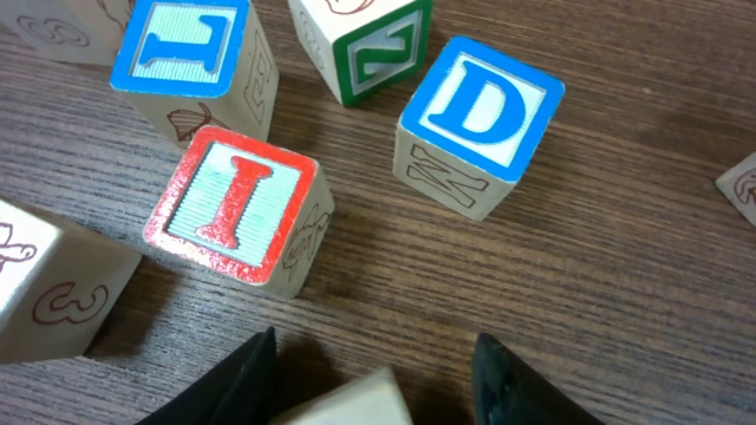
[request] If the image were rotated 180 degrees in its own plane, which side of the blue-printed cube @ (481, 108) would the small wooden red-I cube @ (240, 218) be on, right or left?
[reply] Right.
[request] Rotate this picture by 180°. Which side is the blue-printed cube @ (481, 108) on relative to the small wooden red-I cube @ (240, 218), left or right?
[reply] Left.
